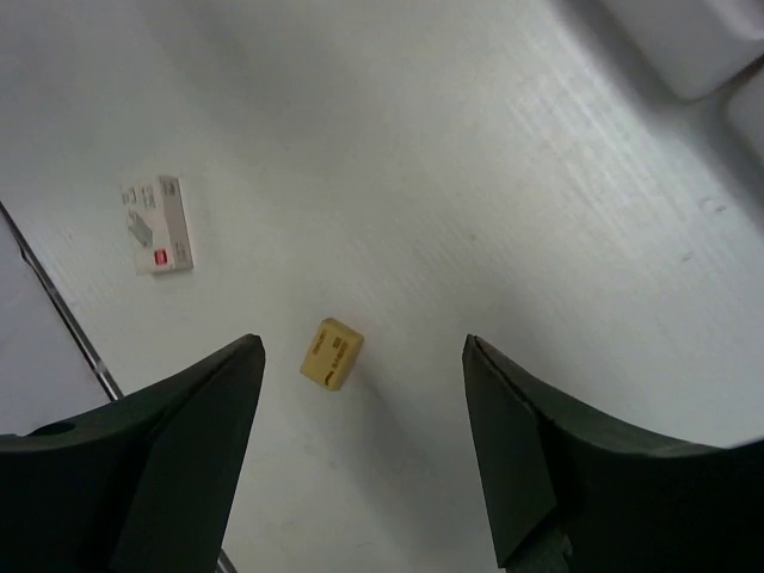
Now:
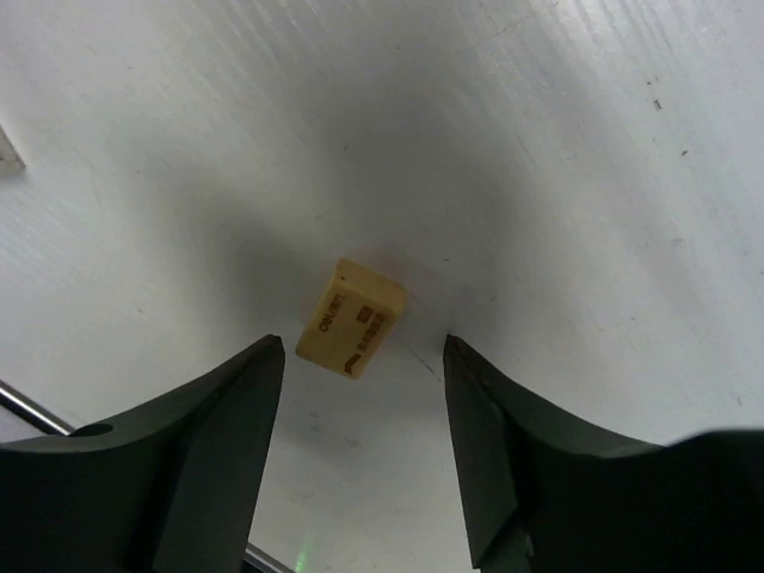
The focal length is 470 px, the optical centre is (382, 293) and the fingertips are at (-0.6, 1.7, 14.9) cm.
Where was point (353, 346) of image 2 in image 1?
[330, 365]
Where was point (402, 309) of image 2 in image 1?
[360, 344]
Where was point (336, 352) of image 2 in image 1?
[320, 370]
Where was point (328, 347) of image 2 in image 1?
[317, 366]
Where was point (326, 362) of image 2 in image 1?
[315, 377]
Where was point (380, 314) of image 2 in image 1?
[345, 342]
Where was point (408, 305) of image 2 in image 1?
[365, 346]
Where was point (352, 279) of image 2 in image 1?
[333, 324]
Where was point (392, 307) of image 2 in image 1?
[353, 339]
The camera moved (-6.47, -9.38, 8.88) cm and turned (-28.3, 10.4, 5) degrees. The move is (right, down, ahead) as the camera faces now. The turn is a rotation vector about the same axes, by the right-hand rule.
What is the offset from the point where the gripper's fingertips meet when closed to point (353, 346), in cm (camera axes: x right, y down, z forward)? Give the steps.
In image 1: (330, 365)
Lens distortion: small
With the camera's turn undone = (330, 365) rotated by (28.3, -10.4, -5) degrees = (231, 132)
Disparity in y = 132 - 346 = -214 px
Pixels from centre = 132 - 293 = -161 px
Depth = (focal length · move down - pixels from centre · move ahead) / disparity = (470 · (-9.38) - (-161) · 8.88) / (-214) = (-4408.6 - (-1429.68)) / (-214) = -2978.92 / (-214) = 13.9 cm
Right of the camera = (x - centre x) · depth / focal length = (353 - 382) · 13.9 / 470 = -0.9 cm
Down from the camera = (y - centre y) · depth / focal length = (346 - 293) · 13.9 / 470 = 1.6 cm
Offset = (right, down, depth) - fingertips = (-0.9, 1.6, 13.9) - (-0.6, 1.7, 14.9) = (-0.3, -0.1, -1.0) cm
Between the fingers? yes
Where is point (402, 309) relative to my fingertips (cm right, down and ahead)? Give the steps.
In image 1: (360, 344)
Lens distortion: small
With the camera's turn undone = (360, 344) rotated by (28.3, -10.4, -5) degrees = (260, 106)
Disparity in y = 106 - 309 = -203 px
Pixels from centre = 106 - 293 = -187 px
Depth = (focal length · move down - pixels from centre · move ahead) / disparity = (470 · (-9.38) - (-187) · 8.88) / (-203) = (-4408.6 - (-1660.56)) / (-203) = -2748.04 / (-203) = 13.5 cm
Right of the camera = (x - centre x) · depth / focal length = (402 - 382) · 13.5 / 470 = 0.6 cm
Down from the camera = (y - centre y) · depth / focal length = (309 - 293) · 13.5 / 470 = 0.5 cm
Offset = (right, down, depth) - fingertips = (0.6, 0.5, 13.5) - (-0.6, 1.7, 14.9) = (1.2, -1.2, -1.4) cm
Between the fingers? no
